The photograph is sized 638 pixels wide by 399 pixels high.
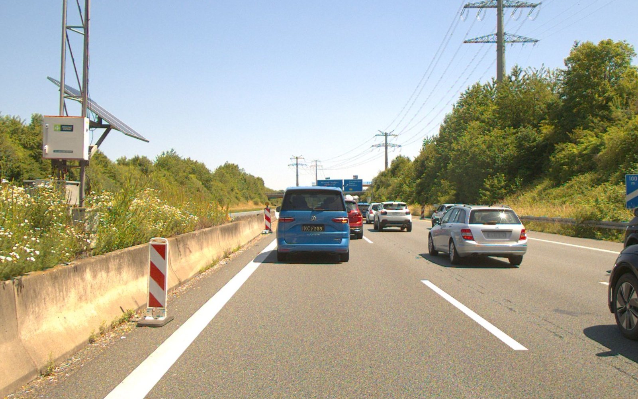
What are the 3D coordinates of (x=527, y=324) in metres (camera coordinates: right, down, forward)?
(2.63, 1.50, 8.04)

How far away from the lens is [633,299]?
23.8 ft

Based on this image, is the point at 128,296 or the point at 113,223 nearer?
the point at 128,296

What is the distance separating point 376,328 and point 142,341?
273 centimetres

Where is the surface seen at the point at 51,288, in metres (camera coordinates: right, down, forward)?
(-2.59, 0.82, 6.29)

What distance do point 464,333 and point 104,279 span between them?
434 cm

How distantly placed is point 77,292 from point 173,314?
5.49 feet

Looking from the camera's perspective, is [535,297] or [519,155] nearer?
[535,297]

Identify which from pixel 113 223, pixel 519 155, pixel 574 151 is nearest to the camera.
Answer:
pixel 113 223

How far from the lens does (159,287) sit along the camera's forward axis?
319 inches

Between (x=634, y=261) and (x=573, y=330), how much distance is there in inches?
43.2

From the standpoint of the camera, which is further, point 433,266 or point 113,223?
point 433,266

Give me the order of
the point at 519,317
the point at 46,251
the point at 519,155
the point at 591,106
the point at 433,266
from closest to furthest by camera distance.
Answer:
the point at 46,251 → the point at 519,317 → the point at 433,266 → the point at 591,106 → the point at 519,155

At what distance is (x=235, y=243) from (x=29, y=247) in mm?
14531

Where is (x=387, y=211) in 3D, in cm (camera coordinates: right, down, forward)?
(358, 58, 3364)

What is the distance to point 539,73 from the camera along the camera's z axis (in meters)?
66.0

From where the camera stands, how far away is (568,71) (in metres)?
53.0

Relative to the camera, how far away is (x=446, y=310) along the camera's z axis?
9.13m

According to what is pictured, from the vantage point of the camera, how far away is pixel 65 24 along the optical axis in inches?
382

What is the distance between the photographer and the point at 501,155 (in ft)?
194

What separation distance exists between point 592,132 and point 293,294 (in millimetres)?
43428

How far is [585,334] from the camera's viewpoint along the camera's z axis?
24.6 ft

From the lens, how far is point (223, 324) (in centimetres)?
803
